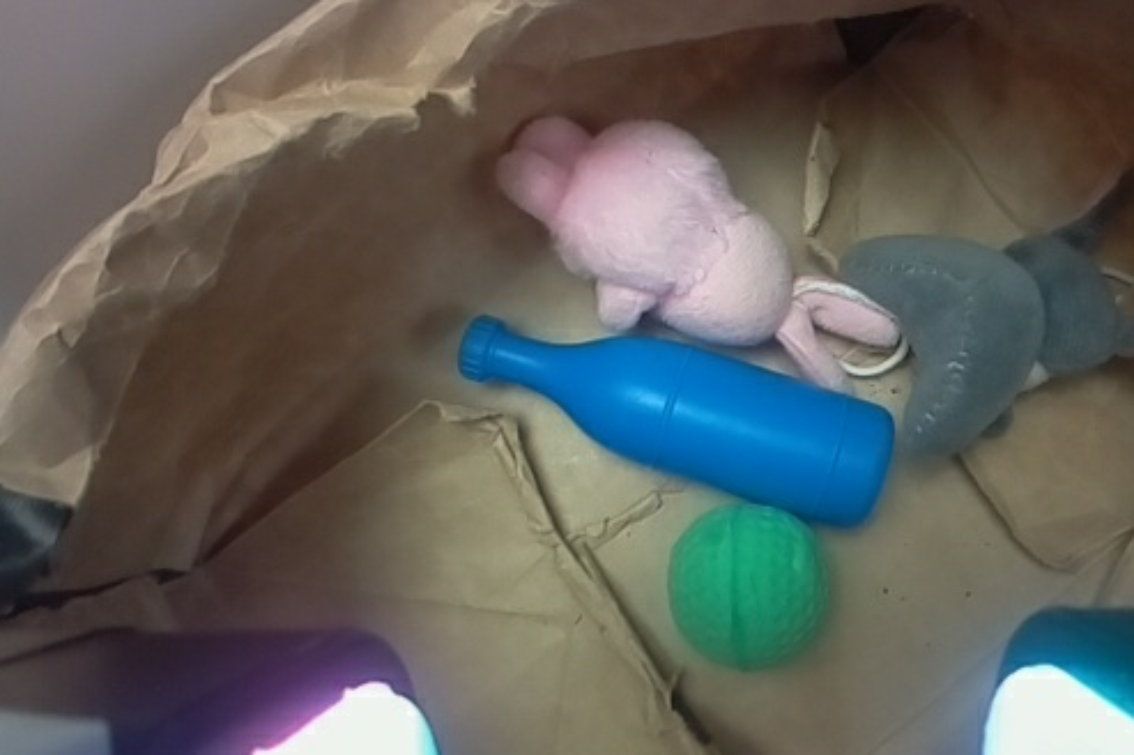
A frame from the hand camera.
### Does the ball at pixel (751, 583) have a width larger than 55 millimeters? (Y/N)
N

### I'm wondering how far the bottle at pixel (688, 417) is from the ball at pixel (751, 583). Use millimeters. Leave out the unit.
42

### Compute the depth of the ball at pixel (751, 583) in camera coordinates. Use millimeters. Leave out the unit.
169

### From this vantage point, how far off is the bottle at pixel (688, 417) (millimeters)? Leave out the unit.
183

